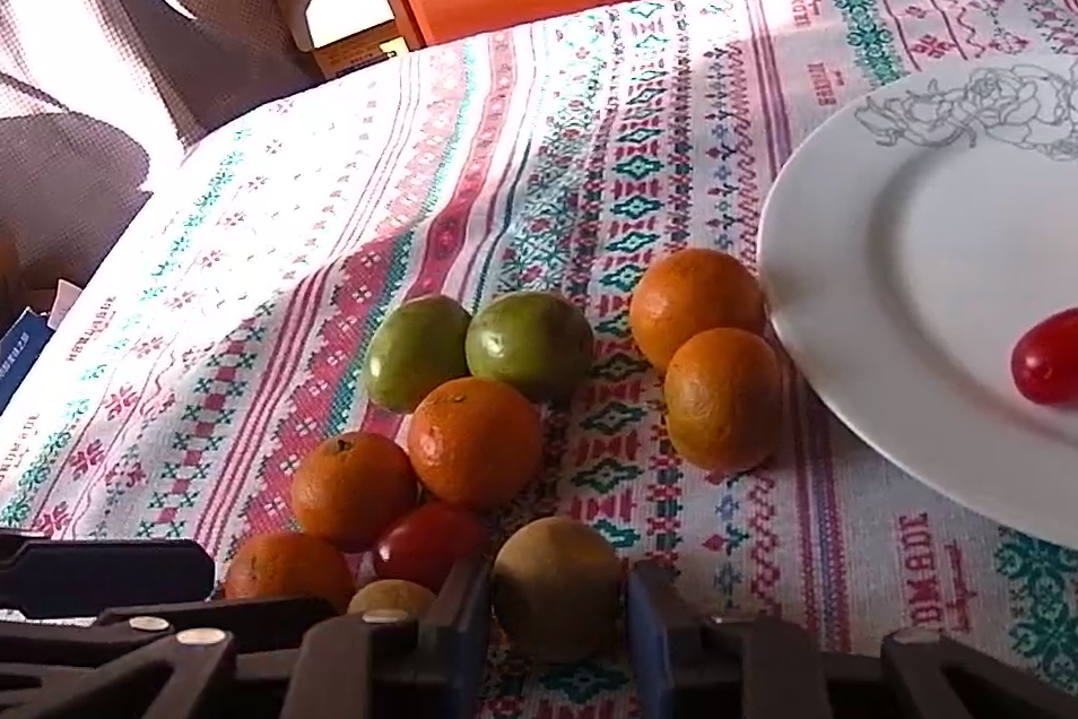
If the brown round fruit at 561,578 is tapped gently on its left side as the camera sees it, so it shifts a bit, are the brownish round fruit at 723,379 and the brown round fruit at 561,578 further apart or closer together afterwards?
closer together

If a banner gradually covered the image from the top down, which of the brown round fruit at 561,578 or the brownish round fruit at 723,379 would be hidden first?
the brownish round fruit

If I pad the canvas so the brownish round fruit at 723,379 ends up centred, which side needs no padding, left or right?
left

